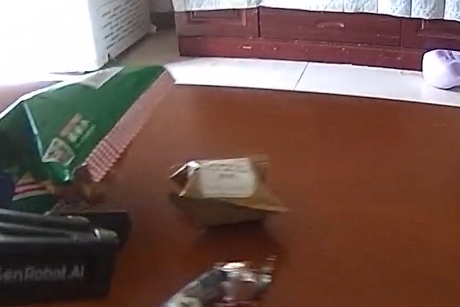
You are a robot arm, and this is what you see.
the tan packet near (218, 192) - width - 3.5 centimeters
camera range to the tan packet near (218, 192) - 28.2 centimeters
the green bag near (62, 134) distance from lens - 25.5 centimeters
